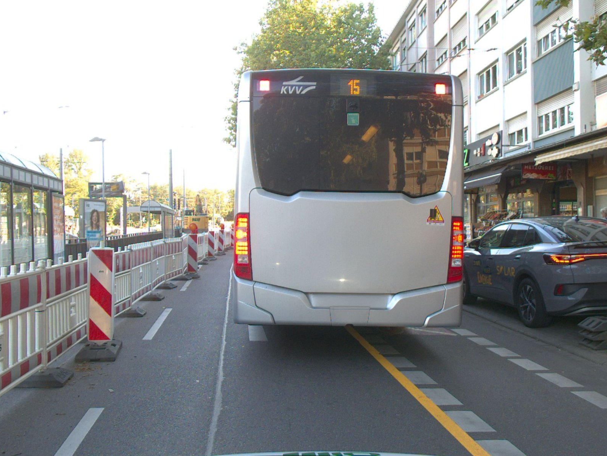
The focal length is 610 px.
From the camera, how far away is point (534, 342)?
330 inches

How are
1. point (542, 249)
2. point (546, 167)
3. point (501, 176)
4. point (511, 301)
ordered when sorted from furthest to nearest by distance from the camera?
point (501, 176) → point (546, 167) → point (511, 301) → point (542, 249)

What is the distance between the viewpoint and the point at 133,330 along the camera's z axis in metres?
8.75

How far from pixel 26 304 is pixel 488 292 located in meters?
8.00

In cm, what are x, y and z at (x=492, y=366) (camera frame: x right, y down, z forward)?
(213, 148, 691)

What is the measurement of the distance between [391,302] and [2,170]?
906cm

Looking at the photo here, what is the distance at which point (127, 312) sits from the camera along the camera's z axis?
9.82 metres

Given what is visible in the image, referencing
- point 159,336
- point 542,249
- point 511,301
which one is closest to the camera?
point 159,336

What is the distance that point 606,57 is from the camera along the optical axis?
7.34 m

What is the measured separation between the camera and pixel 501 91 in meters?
26.9

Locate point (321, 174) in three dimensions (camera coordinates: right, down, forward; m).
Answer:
(0.19, -0.54, 6.45)

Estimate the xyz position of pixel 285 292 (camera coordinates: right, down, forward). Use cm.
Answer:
(-19, 65, 646)

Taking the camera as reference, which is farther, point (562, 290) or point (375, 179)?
point (562, 290)

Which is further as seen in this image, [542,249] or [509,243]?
[509,243]

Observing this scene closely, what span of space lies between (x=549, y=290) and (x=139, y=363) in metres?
5.75

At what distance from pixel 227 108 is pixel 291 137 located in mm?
41616

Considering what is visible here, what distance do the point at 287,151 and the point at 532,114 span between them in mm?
19115

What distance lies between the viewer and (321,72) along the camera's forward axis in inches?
259

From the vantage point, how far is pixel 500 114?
27025 mm

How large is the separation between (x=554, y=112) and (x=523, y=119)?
3.07 m

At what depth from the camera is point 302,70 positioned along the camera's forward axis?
6561 millimetres

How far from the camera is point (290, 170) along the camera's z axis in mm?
6455

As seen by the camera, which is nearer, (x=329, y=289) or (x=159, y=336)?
(x=329, y=289)
